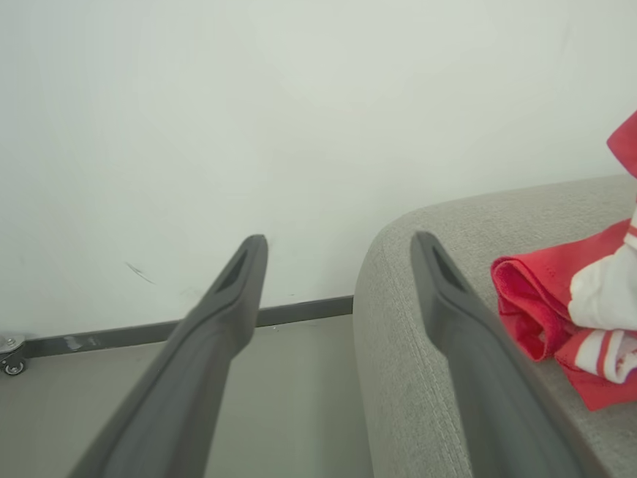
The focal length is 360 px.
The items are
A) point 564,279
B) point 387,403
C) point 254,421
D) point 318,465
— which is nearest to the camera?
point 564,279

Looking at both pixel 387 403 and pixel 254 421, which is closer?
pixel 387 403

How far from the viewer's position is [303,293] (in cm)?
76.3

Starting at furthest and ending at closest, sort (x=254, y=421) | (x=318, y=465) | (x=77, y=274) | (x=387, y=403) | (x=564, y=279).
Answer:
(x=77, y=274) > (x=254, y=421) > (x=318, y=465) > (x=387, y=403) > (x=564, y=279)

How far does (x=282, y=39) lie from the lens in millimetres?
518

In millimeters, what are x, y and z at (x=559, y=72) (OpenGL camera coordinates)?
(383, 264, -563)

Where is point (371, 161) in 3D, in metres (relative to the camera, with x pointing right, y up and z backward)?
(0.090, 0.134, -0.626)

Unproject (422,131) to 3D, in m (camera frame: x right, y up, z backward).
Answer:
(0.173, 0.180, -0.603)

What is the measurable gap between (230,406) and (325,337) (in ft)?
0.70

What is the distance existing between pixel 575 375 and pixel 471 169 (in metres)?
0.53

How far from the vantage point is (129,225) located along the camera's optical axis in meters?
0.66

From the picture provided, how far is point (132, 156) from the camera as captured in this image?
594 mm

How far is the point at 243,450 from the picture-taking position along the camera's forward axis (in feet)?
1.83

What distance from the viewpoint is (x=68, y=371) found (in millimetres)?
747

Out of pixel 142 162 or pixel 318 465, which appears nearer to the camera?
pixel 318 465

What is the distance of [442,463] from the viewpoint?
206 millimetres

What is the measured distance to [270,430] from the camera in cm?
58.1

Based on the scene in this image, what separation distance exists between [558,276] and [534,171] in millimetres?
535

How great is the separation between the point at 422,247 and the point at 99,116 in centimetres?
61.9

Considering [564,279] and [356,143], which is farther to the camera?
[356,143]

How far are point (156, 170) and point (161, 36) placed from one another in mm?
207

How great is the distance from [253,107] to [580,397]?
53.5 centimetres

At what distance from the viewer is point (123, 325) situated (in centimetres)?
77.5
